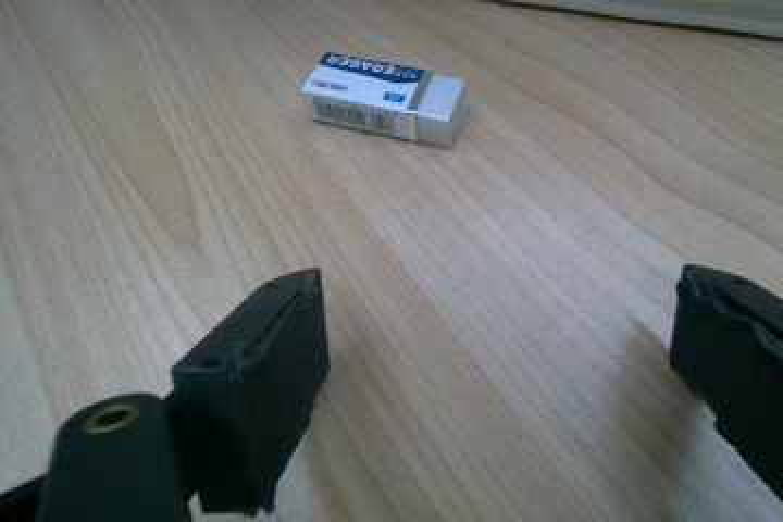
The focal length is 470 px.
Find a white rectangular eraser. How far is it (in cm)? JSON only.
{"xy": [386, 98], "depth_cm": 12.6}
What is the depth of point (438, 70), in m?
0.149
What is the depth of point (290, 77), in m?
0.147
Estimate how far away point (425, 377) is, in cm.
10.2
